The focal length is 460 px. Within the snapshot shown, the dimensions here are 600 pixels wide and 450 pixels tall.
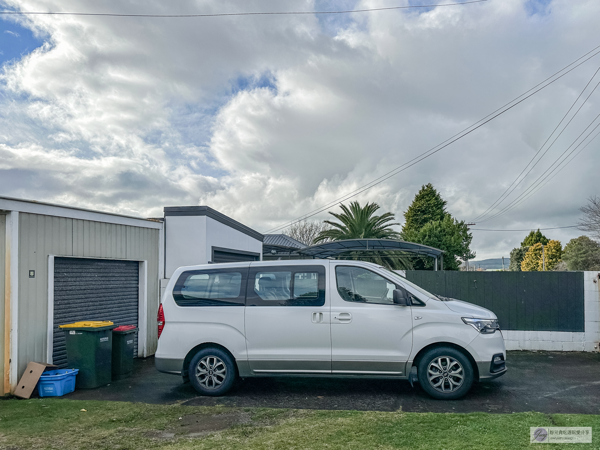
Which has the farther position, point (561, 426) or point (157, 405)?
point (157, 405)

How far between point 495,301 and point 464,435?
20.9 feet

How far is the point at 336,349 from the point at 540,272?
6025 millimetres

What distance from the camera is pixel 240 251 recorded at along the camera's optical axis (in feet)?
41.3

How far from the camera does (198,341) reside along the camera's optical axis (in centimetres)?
657

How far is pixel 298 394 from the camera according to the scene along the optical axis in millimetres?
6590

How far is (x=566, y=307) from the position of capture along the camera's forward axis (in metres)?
9.92

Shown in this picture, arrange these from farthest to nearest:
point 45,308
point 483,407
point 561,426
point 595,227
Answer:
point 595,227, point 45,308, point 483,407, point 561,426

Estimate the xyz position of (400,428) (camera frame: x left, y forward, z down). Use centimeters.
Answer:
(-105, 482, 212)

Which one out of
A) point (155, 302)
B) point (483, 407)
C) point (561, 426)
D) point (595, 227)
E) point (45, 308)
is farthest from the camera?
point (595, 227)

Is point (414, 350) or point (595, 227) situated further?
point (595, 227)

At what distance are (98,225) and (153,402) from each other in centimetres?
370

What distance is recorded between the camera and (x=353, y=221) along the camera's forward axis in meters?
28.2

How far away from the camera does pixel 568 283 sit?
9.93 m

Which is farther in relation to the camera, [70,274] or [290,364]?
[70,274]

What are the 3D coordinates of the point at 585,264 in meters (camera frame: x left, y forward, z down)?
(-27.26, 44.31, 3.78)

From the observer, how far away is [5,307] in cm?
670

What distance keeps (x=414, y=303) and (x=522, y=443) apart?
7.42ft

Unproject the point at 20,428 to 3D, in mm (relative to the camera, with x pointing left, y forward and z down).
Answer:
(3182, 5277, 2316)

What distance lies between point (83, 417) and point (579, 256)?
165ft

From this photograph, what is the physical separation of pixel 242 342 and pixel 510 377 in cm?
441

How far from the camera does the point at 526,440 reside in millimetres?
4383

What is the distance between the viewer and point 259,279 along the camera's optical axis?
669 cm
